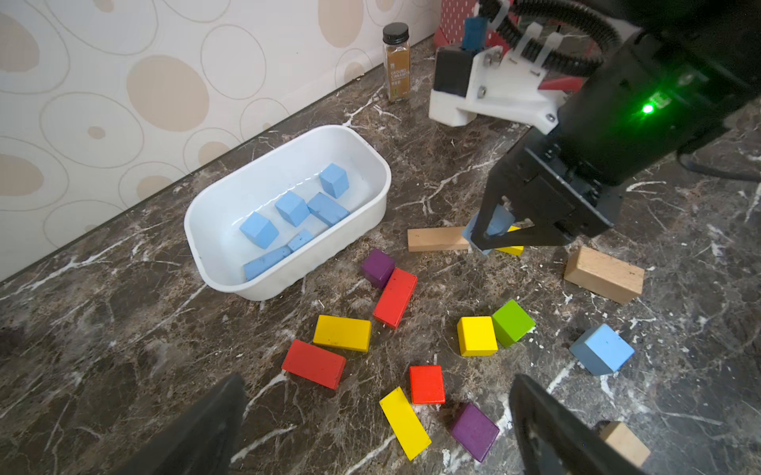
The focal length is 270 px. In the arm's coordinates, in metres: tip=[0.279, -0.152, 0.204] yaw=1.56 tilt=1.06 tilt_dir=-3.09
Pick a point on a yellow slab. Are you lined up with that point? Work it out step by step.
Yellow slab: at (405, 423)
Spot straight below the gripper: (400, 409)
Error right in the picture: about 0.004 m
Error up in the picture: about -0.010 m
Picture right, in the arm's axes = (cos(yaw), sin(yaw)) = (cos(1.56), sin(1.56)) = (0.011, 1.000)
Picture up, in the arm's axes = (-sin(yaw), cos(yaw)) = (-1.000, 0.011)
Move = error right * picture right + error up * picture up = 0.004 * (0.011, 1.000) + (-0.010) * (-1.000, 0.011) = (0.010, 0.004) m
Target = tip + move = (0.279, -0.152) + (0.010, 0.004) = (0.289, -0.148) m
Distance to move = sqrt(0.010^2 + 0.004^2) = 0.011 m
Lined up (within 0.02 m)? 0.011 < 0.02, so yes
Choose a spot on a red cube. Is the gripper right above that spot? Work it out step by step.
Red cube: at (427, 384)
Spot straight below the gripper: (400, 409)
Error right in the picture: about 0.027 m
Error up in the picture: about 0.018 m
Picture right, in the arm's axes = (cos(yaw), sin(yaw)) = (cos(1.56), sin(1.56)) = (0.011, 1.000)
Picture up, in the arm's axes = (-sin(yaw), cos(yaw)) = (-1.000, 0.011)
Move = error right * picture right + error up * picture up = 0.027 * (0.011, 1.000) + 0.018 * (-1.000, 0.011) = (-0.018, 0.027) m
Target = tip + move = (0.279, -0.152) + (-0.018, 0.027) = (0.261, -0.125) m
Distance to move = sqrt((-0.018)^2 + 0.027^2) = 0.032 m
Lined up (within 0.02 m)? 0.032 >= 0.02, so no
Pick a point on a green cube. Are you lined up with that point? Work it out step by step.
Green cube: at (513, 322)
Spot straight below the gripper: (400, 409)
Error right in the picture: about 0.115 m
Error up in the picture: about 0.067 m
Picture right, in the arm's axes = (cos(yaw), sin(yaw)) = (cos(1.56), sin(1.56)) = (0.011, 1.000)
Picture up, in the arm's axes = (-sin(yaw), cos(yaw)) = (-1.000, 0.011)
Move = error right * picture right + error up * picture up = 0.115 * (0.011, 1.000) + 0.067 * (-1.000, 0.011) = (-0.066, 0.116) m
Target = tip + move = (0.279, -0.152) + (-0.066, 0.116) = (0.213, -0.036) m
Distance to move = sqrt((-0.066)^2 + 0.116^2) = 0.133 m
Lined up (within 0.02 m)? 0.133 >= 0.02, so no
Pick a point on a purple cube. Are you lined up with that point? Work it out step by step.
Purple cube: at (378, 267)
Spot straight below the gripper: (400, 409)
Error right in the picture: about -0.017 m
Error up in the picture: about 0.132 m
Picture right, in the arm's axes = (cos(yaw), sin(yaw)) = (cos(1.56), sin(1.56)) = (0.011, 1.000)
Picture up, in the arm's axes = (-sin(yaw), cos(yaw)) = (-1.000, 0.011)
Move = error right * picture right + error up * picture up = -0.017 * (0.011, 1.000) + 0.132 * (-1.000, 0.011) = (-0.132, -0.016) m
Target = tip + move = (0.279, -0.152) + (-0.132, -0.016) = (0.147, -0.168) m
Distance to move = sqrt((-0.132)^2 + (-0.016)^2) = 0.133 m
Lined up (within 0.02 m)? 0.133 >= 0.02, so no
